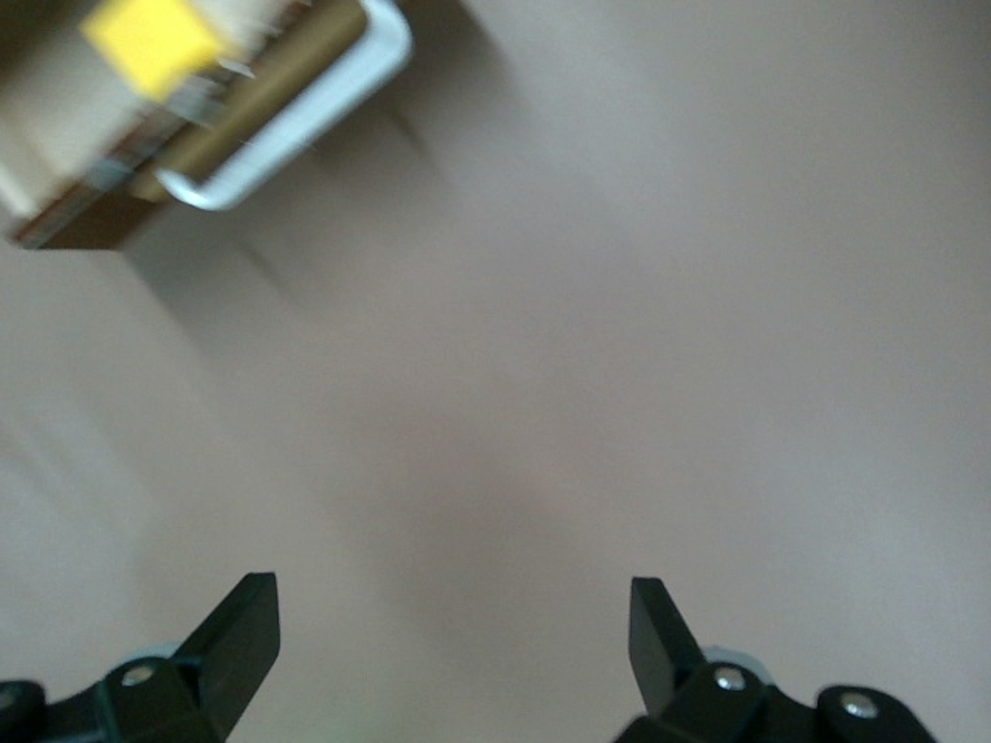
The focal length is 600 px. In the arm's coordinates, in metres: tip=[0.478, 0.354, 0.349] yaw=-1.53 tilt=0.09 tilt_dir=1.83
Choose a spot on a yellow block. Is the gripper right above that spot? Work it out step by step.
Yellow block: at (157, 42)
Where the gripper would land: (518, 387)
Error right in the image ≈ -0.202 m
Error up in the image ≈ 0.228 m
Image right, in the arm's axes = (cos(yaw), sin(yaw)) = (cos(-1.53), sin(-1.53)) = (0.041, -0.999)
Image up, in the arm's axes = (-sin(yaw), cos(yaw)) = (0.999, 0.041)
Move = error right × image right + error up × image up = -0.202 × (0.041, -0.999) + 0.228 × (0.999, 0.041) = (0.219, 0.211) m
New position = tip + move = (0.478, 0.354) + (0.219, 0.211) = (0.697, 0.565) m
Length of the move = √(0.219² + 0.211²) = 0.304 m
Lined up (within 0.02 m)? 0.304 ≥ 0.02, so no
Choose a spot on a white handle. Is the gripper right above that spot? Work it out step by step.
White handle: at (383, 50)
Where the gripper would land: (518, 387)
Error right in the image ≈ -0.073 m
Error up in the image ≈ 0.225 m
Image right, in the arm's axes = (cos(yaw), sin(yaw)) = (cos(-1.53), sin(-1.53)) = (0.041, -0.999)
Image up, in the arm's axes = (-sin(yaw), cos(yaw)) = (0.999, 0.041)
Move = error right × image right + error up × image up = -0.073 × (0.041, -0.999) + 0.225 × (0.999, 0.041) = (0.222, 0.082) m
New position = tip + move = (0.478, 0.354) + (0.222, 0.082) = (0.700, 0.436) m
Length of the move = √(0.222² + 0.082²) = 0.237 m
Lined up (within 0.02 m)? 0.237 ≥ 0.02, so no
